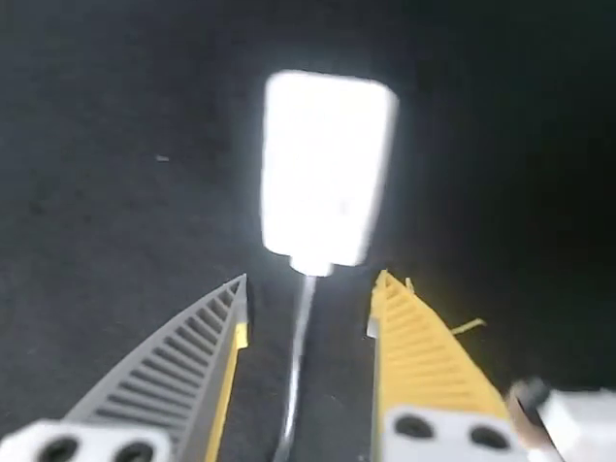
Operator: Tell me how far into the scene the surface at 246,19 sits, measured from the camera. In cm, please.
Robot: 12.5 centimeters
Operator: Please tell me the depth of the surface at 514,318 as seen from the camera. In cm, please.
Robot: 14.3 centimeters
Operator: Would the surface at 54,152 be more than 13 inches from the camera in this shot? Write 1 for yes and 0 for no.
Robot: 0
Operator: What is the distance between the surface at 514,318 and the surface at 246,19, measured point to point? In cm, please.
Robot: 12.2 centimeters
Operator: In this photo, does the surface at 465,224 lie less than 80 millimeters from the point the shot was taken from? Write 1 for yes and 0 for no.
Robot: 0
